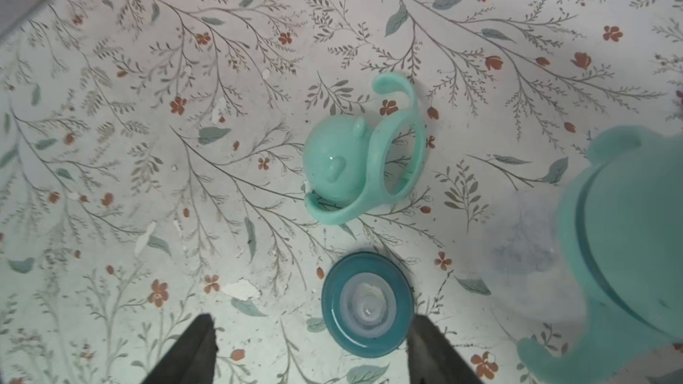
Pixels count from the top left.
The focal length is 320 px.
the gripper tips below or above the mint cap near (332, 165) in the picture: below
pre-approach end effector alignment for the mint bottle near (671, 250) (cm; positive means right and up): [+11.2, +1.8]
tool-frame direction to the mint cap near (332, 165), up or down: down
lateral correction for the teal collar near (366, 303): right
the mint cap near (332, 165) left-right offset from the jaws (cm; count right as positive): +1.4
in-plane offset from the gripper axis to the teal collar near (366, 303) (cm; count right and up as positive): [+3.6, -9.5]
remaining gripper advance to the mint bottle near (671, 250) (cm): 1.5
